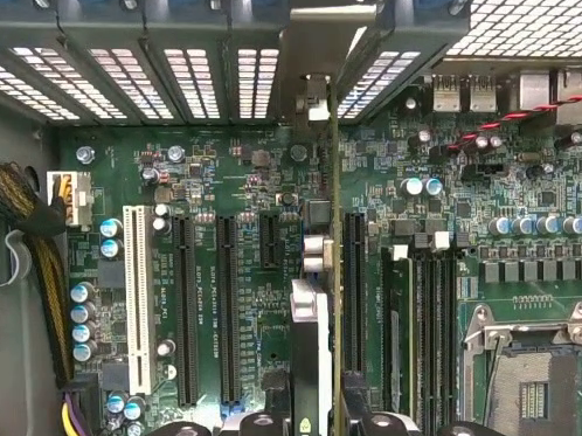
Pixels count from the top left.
Prompt: Camera distance of the green motherboard at (x=208, y=192)? Give it in metres.
Response: 0.221 m

Prompt: Which object lies further away from the lens, the surface at (x=316, y=28) or the bare CPU socket at (x=528, y=385)?
Response: the bare CPU socket at (x=528, y=385)

Prompt: What depth does the camera see the gpu at (x=312, y=345) at? Give it in metres.
Response: 0.138 m

Prompt: Depth estimate for the surface at (x=69, y=187), please. Give it in metres.
Response: 0.191 m

Prompt: Give me the depth of the surface at (x=493, y=67). Give it in metres.
Response: 0.206 m

Prompt: depth of the surface at (x=66, y=91)
Give it in metres.
Response: 0.163 m

